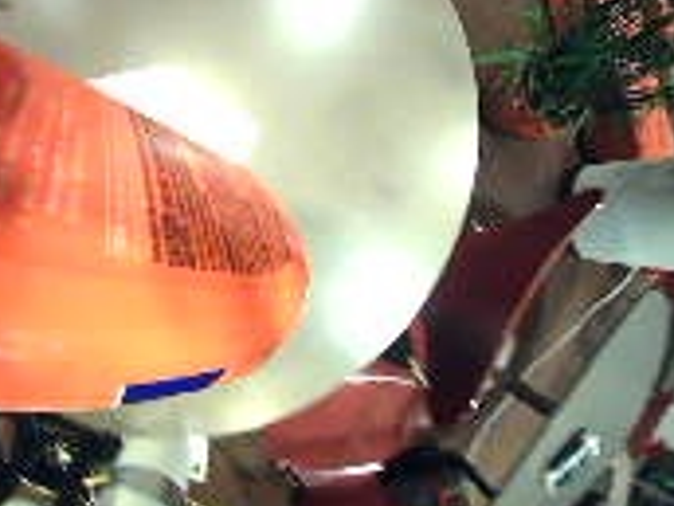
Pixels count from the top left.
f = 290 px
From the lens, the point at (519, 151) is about 135 cm away.
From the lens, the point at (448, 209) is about 35 cm away.
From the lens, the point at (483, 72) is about 124 cm away.
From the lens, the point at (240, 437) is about 113 cm away.
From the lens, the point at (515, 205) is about 138 cm away.
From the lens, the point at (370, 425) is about 79 cm away.
